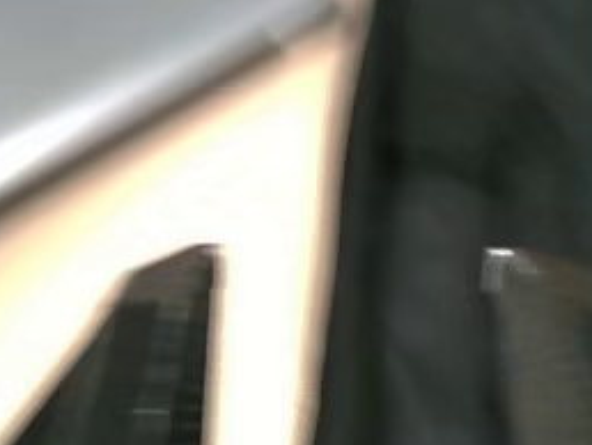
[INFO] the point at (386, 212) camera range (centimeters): 24.7
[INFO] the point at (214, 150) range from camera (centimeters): 28.8
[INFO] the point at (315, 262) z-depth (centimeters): 25.7
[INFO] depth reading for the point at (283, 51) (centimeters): 31.2
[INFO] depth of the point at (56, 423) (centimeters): 7.2
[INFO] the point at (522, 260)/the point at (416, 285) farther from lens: point at (416, 285)
